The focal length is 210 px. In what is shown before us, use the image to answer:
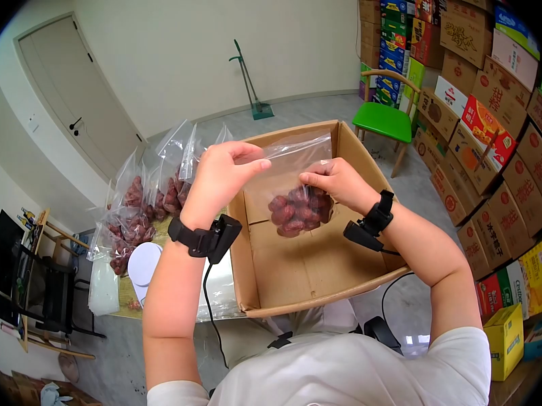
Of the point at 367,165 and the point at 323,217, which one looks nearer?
the point at 323,217

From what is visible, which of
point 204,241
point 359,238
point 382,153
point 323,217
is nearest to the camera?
point 204,241

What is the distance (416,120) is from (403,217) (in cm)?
176.3

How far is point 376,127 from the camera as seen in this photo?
1151 mm

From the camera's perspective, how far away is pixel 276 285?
17.96 inches

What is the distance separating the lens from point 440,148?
3.930ft

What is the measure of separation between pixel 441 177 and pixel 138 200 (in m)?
1.857

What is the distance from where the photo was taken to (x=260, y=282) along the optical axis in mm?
464

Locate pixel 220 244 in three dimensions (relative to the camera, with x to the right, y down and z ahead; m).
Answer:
(-0.070, 0.057, 0.280)

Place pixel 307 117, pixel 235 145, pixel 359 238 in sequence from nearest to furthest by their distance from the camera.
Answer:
1. pixel 235 145
2. pixel 359 238
3. pixel 307 117

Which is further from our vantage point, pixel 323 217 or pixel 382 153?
pixel 382 153

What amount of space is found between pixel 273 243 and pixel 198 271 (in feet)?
0.866

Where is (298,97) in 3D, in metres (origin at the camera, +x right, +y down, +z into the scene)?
(0.330, -1.245, 2.228)

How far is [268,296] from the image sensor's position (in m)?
0.444

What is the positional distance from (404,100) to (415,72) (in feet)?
1.185

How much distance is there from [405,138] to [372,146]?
24.67 inches

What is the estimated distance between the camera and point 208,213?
9.08 inches

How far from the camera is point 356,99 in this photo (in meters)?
2.122

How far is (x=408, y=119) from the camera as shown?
1.074 metres

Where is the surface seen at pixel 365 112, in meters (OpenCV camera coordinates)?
(0.633, -0.610, 1.194)

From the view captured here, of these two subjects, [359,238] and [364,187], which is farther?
[359,238]

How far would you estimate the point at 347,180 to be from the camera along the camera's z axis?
0.293m

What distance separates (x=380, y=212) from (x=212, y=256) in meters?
0.254
